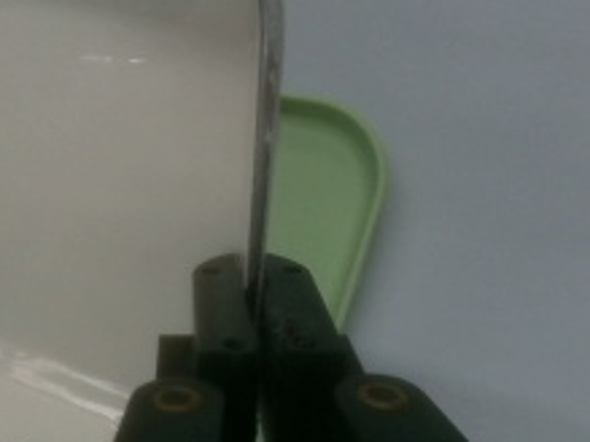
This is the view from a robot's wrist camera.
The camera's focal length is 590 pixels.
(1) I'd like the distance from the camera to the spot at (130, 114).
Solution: 10.8 centimetres
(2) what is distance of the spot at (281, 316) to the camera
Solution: 8.4 centimetres
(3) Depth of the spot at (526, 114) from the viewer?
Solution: 22.9 centimetres
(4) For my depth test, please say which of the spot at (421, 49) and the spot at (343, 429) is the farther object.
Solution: The spot at (421, 49)
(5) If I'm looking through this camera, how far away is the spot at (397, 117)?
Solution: 23.9 centimetres
